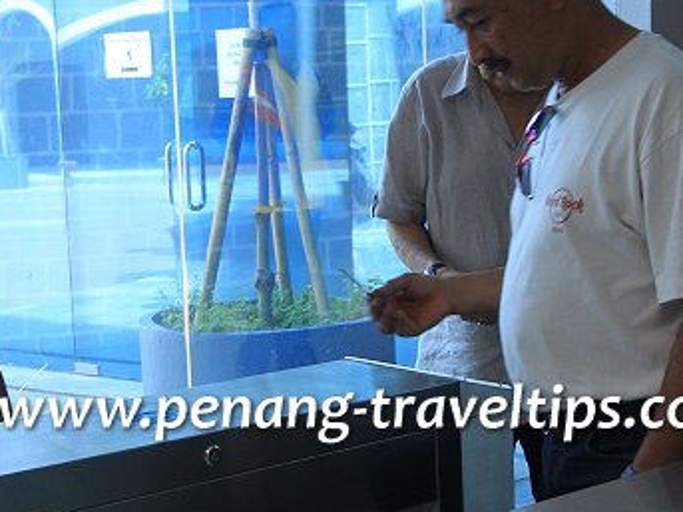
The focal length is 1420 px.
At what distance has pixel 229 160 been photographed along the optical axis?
4.58 meters

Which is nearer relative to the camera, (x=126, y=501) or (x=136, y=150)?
(x=126, y=501)

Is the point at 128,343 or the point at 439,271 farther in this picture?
the point at 128,343

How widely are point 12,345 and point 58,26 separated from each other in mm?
1351

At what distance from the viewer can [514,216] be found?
186cm

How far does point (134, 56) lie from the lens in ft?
15.6

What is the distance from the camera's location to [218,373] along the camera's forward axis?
4.61 meters

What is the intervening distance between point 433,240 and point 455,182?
4.8 inches

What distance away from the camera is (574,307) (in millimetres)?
1705

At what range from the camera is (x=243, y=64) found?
4.57m

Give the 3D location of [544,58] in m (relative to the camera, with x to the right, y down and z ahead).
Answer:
(0.25, -0.24, 1.73)

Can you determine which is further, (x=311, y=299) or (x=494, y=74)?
(x=311, y=299)

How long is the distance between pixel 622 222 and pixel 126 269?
3.52m

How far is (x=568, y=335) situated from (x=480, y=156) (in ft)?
2.94

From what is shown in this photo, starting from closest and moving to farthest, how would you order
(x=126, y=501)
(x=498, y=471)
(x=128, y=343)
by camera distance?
(x=126, y=501), (x=498, y=471), (x=128, y=343)

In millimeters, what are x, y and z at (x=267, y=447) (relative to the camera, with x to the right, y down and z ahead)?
(-94, 243, 1798)

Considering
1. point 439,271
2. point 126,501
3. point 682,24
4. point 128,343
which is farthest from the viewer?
point 128,343

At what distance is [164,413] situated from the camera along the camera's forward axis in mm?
1838

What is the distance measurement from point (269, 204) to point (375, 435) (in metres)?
2.79

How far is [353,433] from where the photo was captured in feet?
6.08

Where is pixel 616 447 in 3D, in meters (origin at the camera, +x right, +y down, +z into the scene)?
(0.34, 0.23, 1.73)

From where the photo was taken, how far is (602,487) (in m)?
1.40

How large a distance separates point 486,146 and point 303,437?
912 mm
